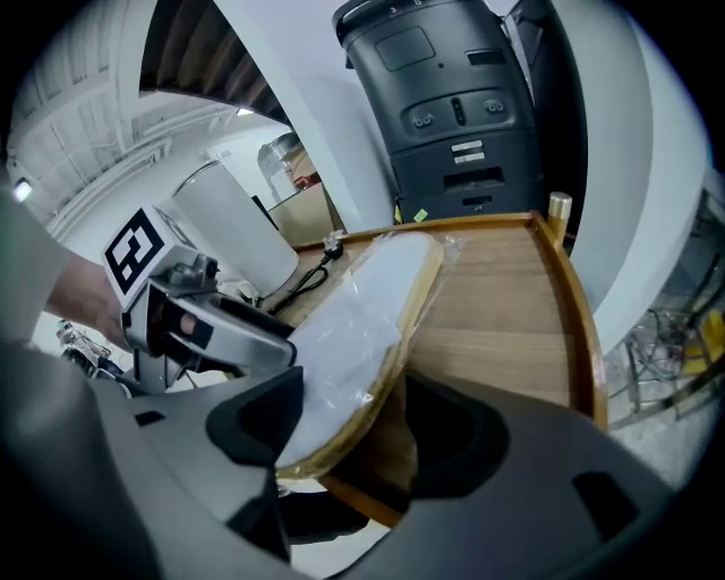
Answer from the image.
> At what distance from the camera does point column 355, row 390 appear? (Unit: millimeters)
86
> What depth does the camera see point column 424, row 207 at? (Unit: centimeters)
60.7
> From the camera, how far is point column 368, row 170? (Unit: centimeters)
68.7
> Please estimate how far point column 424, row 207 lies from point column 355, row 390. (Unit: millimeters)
694
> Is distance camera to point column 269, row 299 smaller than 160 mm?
No.
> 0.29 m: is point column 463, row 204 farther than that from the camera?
Yes.
